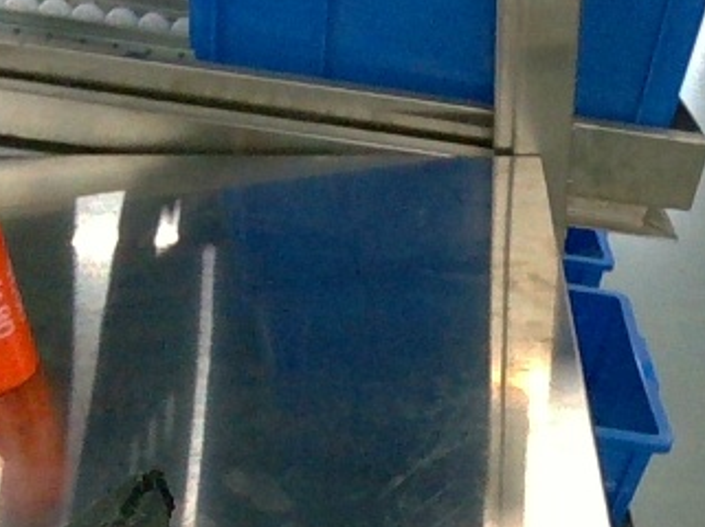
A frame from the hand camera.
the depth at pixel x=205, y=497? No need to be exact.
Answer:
40 centimeters
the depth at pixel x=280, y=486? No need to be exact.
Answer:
40 centimeters
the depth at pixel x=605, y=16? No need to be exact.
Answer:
76 centimeters
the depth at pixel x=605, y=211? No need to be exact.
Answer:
83 centimeters
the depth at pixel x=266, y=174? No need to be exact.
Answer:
73 centimeters
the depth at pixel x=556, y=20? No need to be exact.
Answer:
68 centimeters
